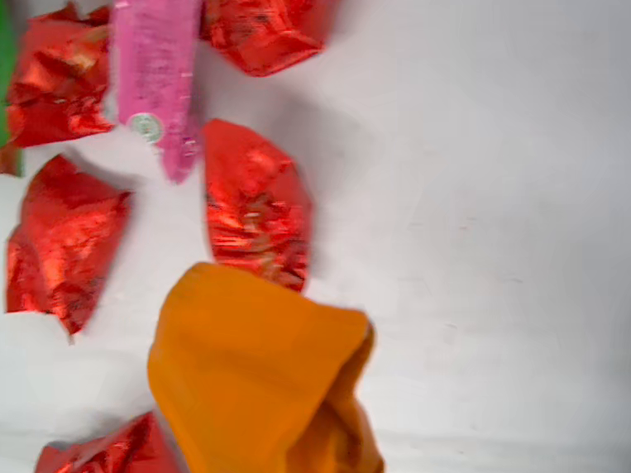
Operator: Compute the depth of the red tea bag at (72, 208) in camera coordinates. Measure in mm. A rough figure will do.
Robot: 292
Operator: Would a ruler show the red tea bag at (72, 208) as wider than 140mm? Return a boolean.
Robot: False
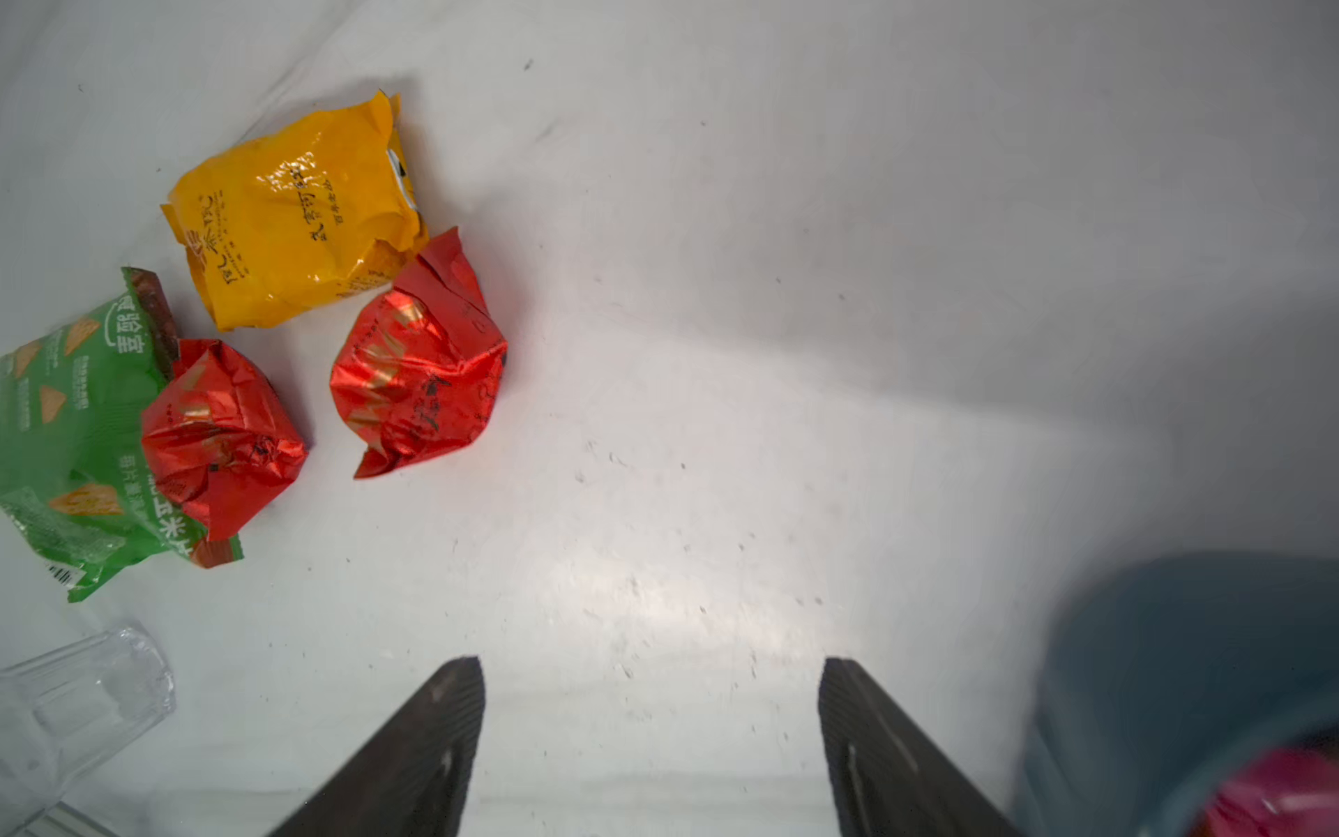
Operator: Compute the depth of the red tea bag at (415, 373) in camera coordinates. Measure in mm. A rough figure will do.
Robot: 158
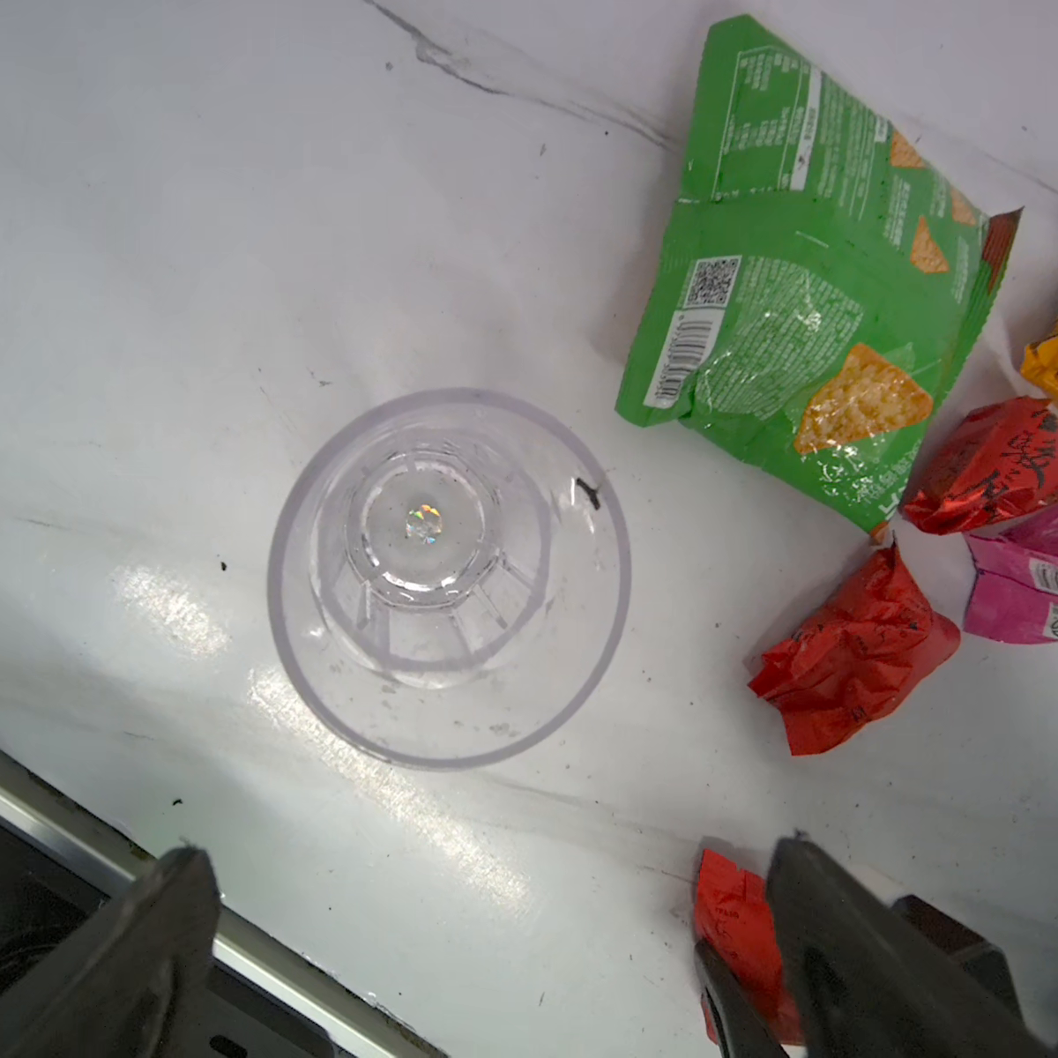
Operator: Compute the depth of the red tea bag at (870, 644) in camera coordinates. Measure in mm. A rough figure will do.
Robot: 235
